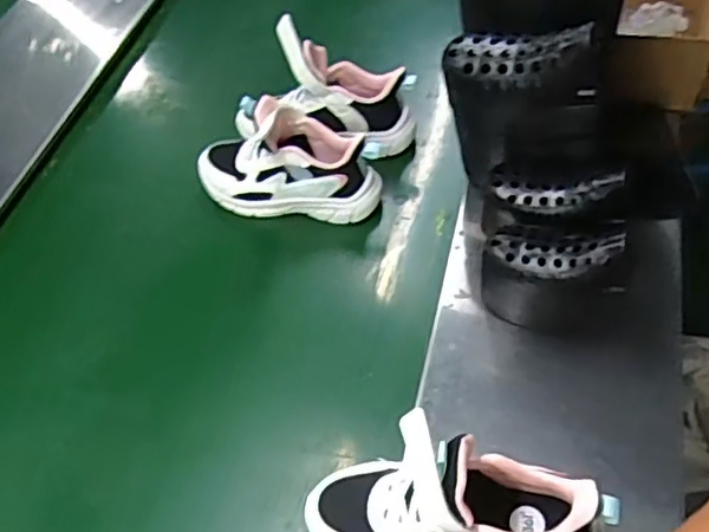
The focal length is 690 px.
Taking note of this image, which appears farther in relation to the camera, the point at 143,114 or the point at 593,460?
the point at 143,114

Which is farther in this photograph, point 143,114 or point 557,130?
point 143,114

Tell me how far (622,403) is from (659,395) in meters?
0.04

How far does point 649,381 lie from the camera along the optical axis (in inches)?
26.19

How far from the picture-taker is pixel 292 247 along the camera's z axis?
83.1cm

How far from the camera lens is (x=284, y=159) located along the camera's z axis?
0.79 metres

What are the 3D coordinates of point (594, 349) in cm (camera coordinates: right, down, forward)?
(23.6, 8.2, 67.6)

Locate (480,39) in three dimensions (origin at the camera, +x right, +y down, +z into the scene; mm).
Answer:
(116, -209, 649)

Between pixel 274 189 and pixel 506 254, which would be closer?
pixel 506 254

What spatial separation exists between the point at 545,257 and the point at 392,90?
1.070 ft

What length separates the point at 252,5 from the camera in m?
1.13

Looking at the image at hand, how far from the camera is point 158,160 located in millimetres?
994

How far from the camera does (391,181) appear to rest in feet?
3.23

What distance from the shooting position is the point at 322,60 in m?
0.85

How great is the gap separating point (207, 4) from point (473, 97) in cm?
65.3

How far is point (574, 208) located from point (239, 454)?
15.73 inches

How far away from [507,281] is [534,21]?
276 mm

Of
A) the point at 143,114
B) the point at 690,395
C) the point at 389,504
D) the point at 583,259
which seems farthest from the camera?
the point at 690,395

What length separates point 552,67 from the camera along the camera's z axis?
60.8 centimetres

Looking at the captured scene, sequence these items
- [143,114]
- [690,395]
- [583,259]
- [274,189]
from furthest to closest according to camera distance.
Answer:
[690,395]
[143,114]
[274,189]
[583,259]

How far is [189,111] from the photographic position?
3.299ft

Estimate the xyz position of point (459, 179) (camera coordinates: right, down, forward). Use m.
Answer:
(0.132, -0.110, 0.879)

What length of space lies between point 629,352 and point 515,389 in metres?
0.12
